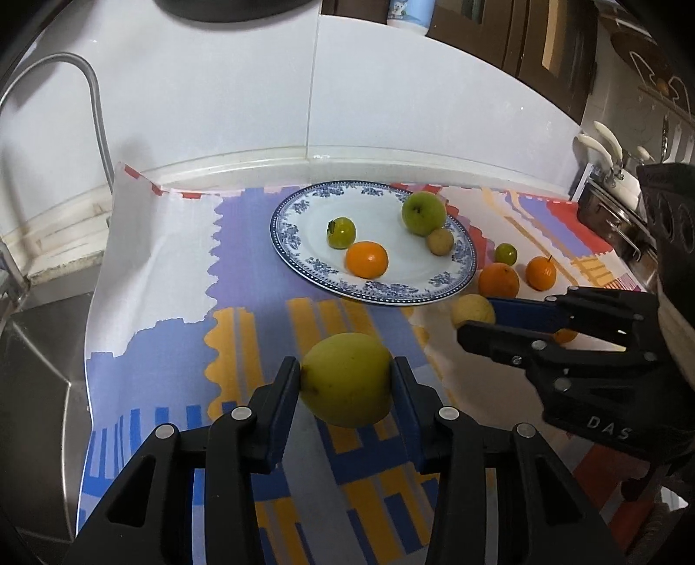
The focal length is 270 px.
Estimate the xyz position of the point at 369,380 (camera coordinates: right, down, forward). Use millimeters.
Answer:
(10, 34, 104)

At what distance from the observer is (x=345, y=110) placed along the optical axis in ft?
0.902

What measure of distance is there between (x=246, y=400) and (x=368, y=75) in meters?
0.358

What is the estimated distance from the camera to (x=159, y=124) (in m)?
0.207

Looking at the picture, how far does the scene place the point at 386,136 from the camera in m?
0.317

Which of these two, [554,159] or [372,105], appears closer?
[372,105]

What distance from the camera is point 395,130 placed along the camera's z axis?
313 mm

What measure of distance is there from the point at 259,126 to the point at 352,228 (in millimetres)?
179

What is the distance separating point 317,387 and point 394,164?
0.331 m

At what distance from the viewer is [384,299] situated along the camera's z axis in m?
0.195

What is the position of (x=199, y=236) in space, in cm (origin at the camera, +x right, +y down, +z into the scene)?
(-15.2, -6.2, 24.7)

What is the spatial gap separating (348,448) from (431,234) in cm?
21.0

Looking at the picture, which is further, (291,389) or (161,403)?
(161,403)

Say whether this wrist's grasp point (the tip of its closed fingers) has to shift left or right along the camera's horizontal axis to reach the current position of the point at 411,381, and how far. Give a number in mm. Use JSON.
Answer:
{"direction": "right", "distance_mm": 24}

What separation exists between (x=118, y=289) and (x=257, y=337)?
0.150m

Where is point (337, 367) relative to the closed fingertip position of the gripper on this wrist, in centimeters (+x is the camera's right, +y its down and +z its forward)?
(-0.2, -0.6, -2.5)

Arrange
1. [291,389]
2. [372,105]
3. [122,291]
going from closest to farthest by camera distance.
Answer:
[291,389], [122,291], [372,105]

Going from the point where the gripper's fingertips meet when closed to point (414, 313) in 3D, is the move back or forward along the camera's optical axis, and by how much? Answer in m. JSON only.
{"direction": "forward", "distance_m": 0.073}

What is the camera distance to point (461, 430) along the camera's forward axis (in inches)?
2.49

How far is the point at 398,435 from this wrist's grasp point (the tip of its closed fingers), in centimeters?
5.6

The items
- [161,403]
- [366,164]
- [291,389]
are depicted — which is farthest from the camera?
[366,164]

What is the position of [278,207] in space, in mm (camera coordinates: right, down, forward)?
(-71, -94, 269)

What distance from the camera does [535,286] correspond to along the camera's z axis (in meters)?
0.243

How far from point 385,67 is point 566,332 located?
14.05 inches

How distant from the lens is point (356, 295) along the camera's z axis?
195 millimetres

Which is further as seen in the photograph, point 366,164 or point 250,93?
point 366,164

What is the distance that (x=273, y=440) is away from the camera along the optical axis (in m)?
0.067
